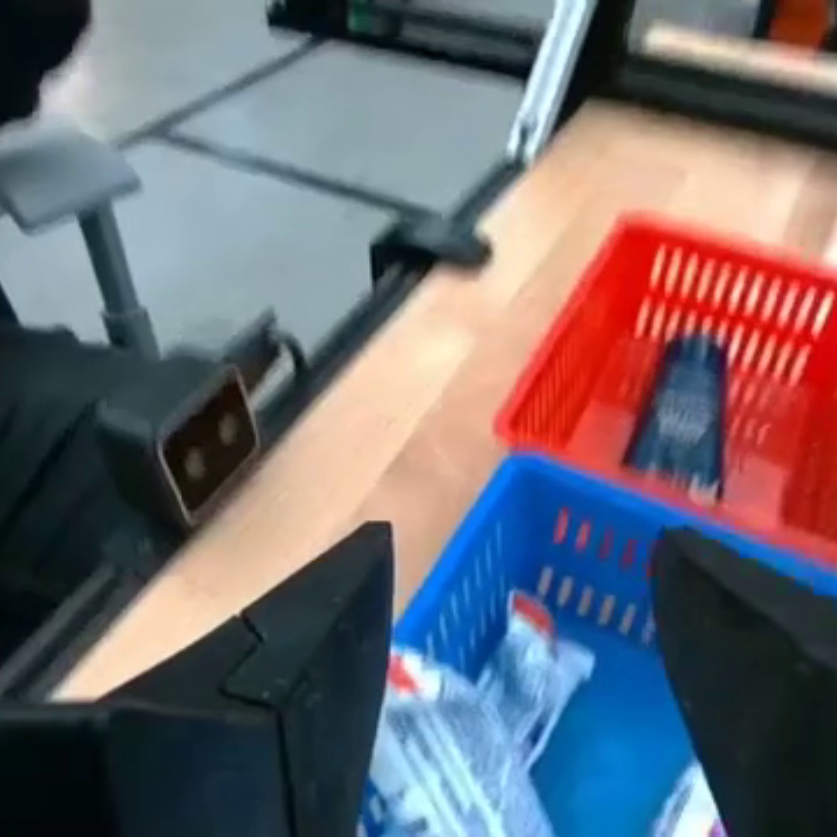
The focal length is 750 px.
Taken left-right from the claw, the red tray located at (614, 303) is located 6.3 cm right.
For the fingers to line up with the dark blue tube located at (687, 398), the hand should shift 8.1 cm right.
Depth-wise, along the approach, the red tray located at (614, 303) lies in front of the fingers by 23.4 cm.
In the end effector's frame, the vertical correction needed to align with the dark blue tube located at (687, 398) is 3.8 cm down.
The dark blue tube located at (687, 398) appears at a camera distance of 28.8 cm.
